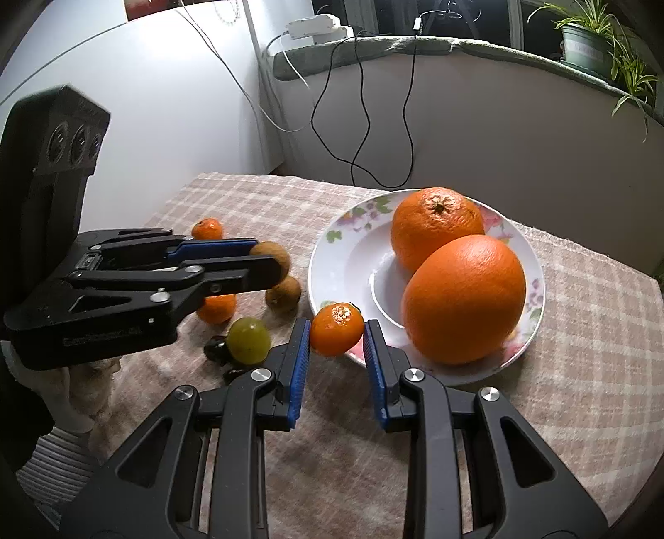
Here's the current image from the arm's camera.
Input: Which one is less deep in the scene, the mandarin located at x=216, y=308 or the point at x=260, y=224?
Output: the mandarin located at x=216, y=308
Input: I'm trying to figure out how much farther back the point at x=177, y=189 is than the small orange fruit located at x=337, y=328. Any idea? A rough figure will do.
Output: 33 centimetres
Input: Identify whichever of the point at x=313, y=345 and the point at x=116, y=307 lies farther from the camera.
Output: the point at x=313, y=345
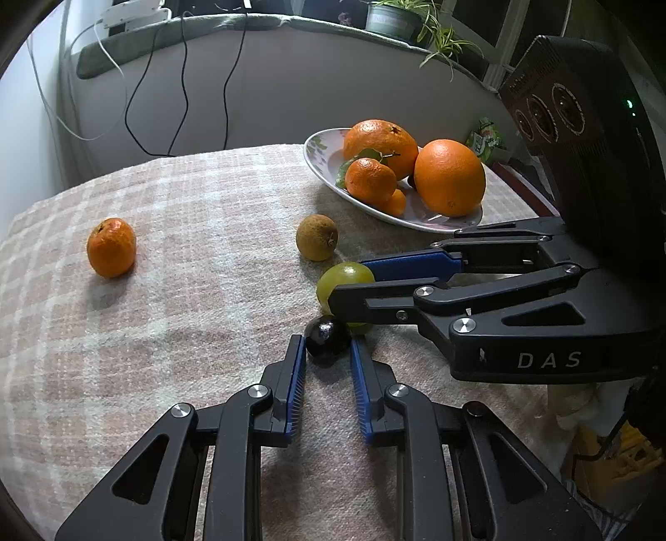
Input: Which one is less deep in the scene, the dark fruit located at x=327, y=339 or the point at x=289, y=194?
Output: the dark fruit located at x=327, y=339
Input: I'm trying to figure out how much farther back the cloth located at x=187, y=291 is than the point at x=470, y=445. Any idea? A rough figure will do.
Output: 8 centimetres
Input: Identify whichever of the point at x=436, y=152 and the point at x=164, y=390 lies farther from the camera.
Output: the point at x=436, y=152
